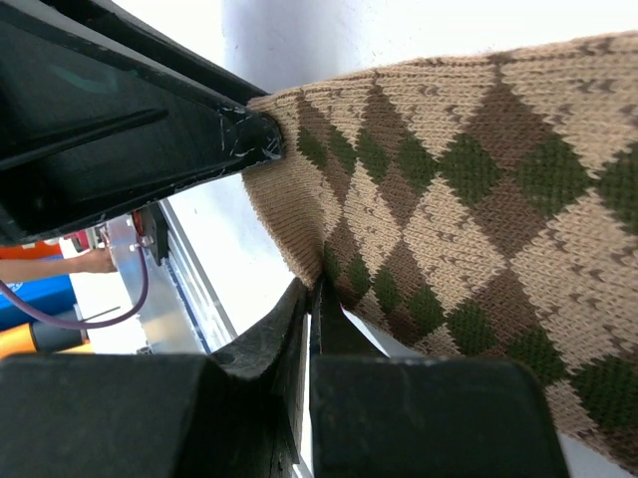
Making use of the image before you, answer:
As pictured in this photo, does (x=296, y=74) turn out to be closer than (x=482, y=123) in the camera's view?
No

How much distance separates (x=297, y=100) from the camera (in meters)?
0.111

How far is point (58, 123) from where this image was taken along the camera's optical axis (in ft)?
0.345

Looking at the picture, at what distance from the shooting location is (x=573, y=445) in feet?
0.280

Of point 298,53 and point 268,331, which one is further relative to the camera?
point 298,53

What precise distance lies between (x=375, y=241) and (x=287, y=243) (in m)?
0.035

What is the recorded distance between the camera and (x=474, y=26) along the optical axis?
0.269 feet

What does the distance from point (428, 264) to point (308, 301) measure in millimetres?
41

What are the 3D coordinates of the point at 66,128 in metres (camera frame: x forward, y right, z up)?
(0.106, -0.071, 0.030)

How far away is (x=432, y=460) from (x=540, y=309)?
57 mm

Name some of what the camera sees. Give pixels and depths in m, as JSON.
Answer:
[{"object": "argyle socks", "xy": [469, 189], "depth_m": 0.080}]

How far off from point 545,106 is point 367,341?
56 millimetres

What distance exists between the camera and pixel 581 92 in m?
0.060

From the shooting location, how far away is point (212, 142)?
0.112 metres

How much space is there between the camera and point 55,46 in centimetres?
9.5

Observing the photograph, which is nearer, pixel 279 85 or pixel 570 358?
pixel 570 358

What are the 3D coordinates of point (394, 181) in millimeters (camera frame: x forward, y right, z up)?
(96, 17, 14)

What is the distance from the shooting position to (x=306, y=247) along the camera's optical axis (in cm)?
13.3
